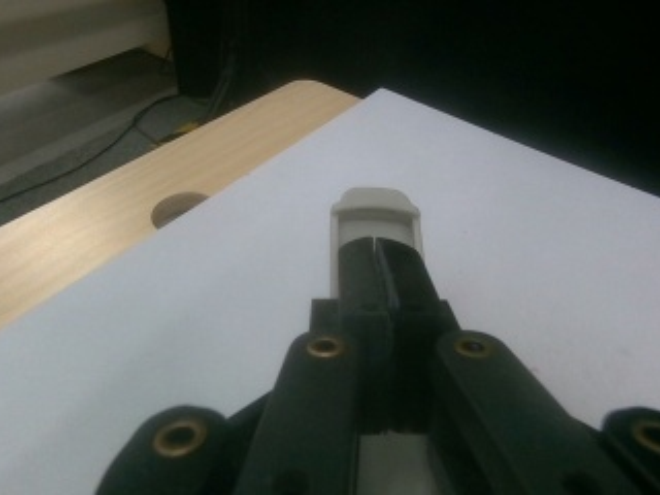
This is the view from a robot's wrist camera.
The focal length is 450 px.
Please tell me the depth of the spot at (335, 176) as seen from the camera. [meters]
0.357 meters or so.
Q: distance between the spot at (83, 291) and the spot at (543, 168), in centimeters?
About 36.9 centimeters.
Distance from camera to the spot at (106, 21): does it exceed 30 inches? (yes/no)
yes
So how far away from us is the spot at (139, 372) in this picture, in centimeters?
Depth: 22.8 centimeters.
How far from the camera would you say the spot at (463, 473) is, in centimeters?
Looks like 6.5 centimeters.
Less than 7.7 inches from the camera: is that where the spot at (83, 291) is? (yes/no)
no
